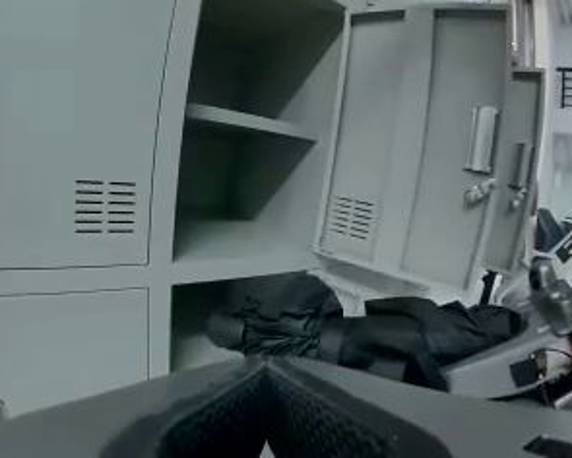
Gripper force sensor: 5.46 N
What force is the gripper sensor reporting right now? 5.46 N
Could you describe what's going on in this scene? The camera looks at a set of pale grey metal lockers, with an upper compartment standing open and empty. Some dark, crumpled fabric spills out of a lower compartment toward the right. The dark textured jaws of a gripper show at the bottom edge.
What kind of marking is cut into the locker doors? Rows of short horizontal vent slots
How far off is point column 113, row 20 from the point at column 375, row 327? 398 millimeters.
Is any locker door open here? Yes, one is wide open.
